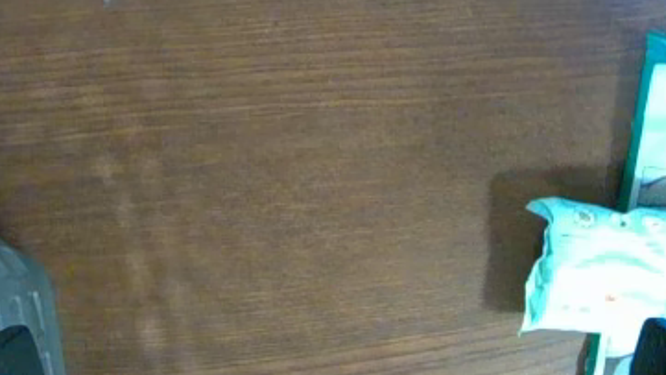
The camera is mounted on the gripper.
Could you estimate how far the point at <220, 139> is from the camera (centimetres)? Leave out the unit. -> 36.2
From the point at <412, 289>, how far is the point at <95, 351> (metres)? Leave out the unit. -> 0.189
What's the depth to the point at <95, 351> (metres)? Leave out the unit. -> 0.357
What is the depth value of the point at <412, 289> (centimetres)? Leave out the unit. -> 36.1
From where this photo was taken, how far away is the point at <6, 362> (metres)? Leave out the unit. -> 0.087
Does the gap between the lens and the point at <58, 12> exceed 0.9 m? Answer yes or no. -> No.
